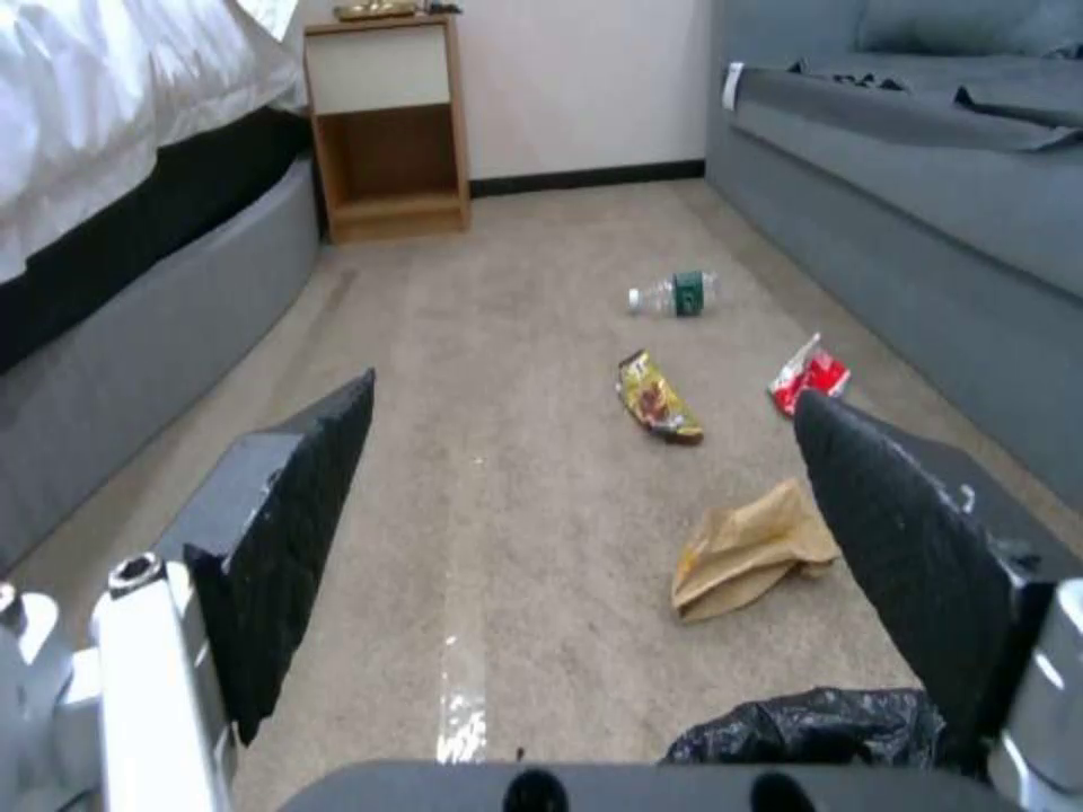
(1) From this vantage point, how far off is the snack wrapper located at (644, 393)?
Solution: 899mm, roughly.
(2) Not the length, the width: how wide is the snack wrapper located at (644, 393)?
Solution: Something like 76mm.
